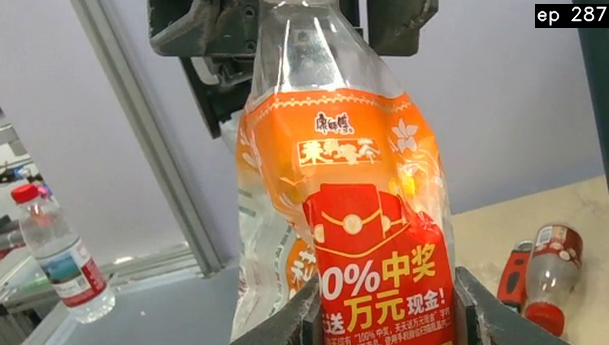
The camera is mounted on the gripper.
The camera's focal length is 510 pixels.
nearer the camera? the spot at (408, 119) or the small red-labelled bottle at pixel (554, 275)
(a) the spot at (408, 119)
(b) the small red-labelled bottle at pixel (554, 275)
(a)
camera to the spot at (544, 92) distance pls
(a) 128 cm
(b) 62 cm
(b)
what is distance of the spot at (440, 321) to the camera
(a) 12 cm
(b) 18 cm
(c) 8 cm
(a)
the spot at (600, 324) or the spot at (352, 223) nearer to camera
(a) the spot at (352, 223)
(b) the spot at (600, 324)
(a)
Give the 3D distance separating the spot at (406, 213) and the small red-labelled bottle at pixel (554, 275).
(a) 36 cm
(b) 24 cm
(a)
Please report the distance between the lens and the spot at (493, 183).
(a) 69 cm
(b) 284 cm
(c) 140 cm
(a)
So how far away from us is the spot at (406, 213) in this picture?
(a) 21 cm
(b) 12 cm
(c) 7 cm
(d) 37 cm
(b)
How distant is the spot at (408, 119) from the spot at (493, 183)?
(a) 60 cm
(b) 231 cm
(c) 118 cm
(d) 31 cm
(a)
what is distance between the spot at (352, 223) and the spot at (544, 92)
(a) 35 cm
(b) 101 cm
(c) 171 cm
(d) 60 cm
(d)
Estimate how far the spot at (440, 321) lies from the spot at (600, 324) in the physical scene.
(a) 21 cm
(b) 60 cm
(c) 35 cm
(c)
